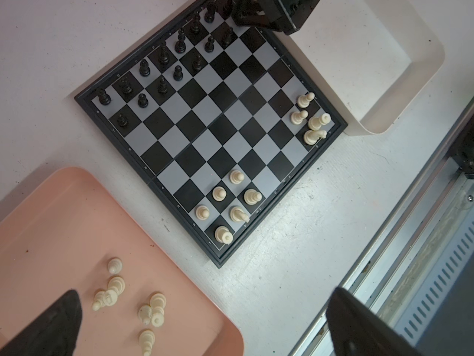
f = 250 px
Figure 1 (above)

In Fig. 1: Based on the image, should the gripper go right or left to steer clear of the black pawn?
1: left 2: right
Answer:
2
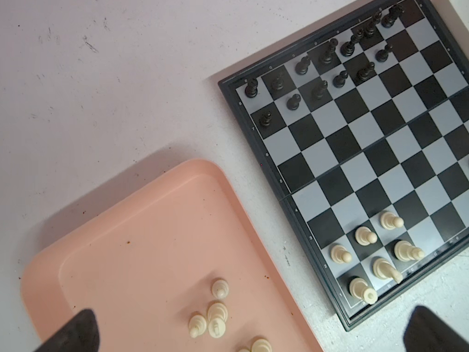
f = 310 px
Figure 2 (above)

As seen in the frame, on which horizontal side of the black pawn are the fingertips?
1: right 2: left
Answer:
2
